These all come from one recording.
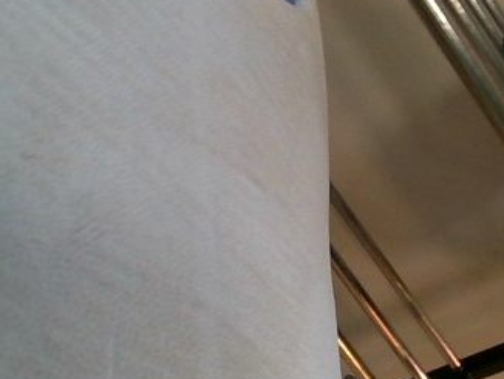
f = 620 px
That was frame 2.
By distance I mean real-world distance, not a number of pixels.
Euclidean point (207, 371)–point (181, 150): 2.4 centimetres.
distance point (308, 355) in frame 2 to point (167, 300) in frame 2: 1.8 centimetres.
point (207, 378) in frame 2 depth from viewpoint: 6.2 centimetres.
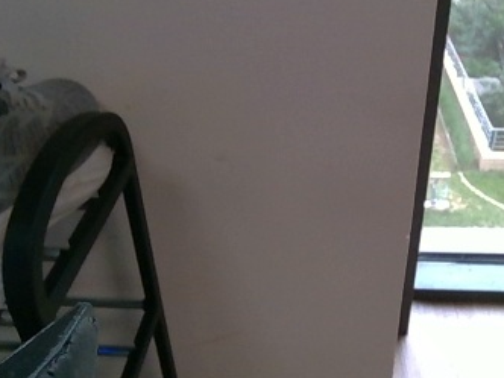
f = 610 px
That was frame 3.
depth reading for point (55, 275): 36.0 centimetres.
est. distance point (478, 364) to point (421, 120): 59.9 centimetres.
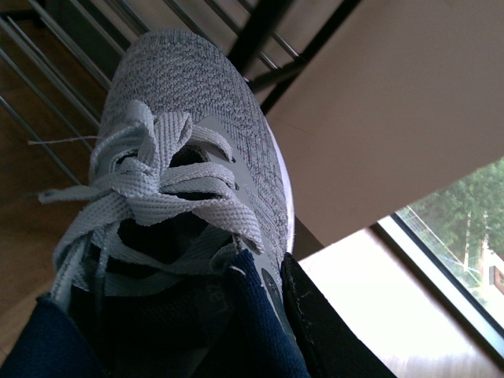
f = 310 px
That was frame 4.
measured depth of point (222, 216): 7.5 centimetres.
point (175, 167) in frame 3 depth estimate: 54.8 centimetres.
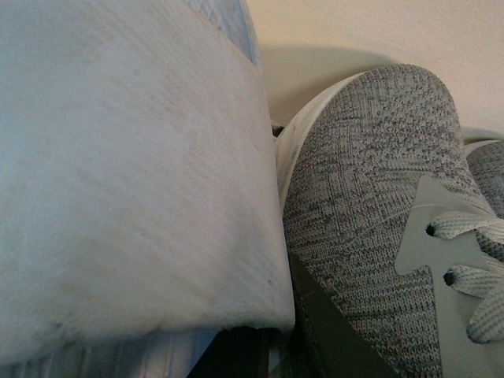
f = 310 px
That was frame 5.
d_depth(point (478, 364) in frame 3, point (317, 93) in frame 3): 44.4 centimetres.
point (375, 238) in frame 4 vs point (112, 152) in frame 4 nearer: Point (112, 152) in frame 4.
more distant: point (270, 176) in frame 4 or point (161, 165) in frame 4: Point (270, 176) in frame 4.
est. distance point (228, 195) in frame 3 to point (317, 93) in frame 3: 12.9 centimetres.
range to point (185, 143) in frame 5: 6.4 centimetres.
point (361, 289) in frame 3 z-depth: 62.0 centimetres.
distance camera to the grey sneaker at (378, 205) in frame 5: 10.0 centimetres.
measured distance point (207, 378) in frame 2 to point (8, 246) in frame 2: 2.3 centimetres.
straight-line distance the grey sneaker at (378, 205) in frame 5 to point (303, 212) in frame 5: 2.5 centimetres.
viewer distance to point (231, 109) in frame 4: 14.3 centimetres.
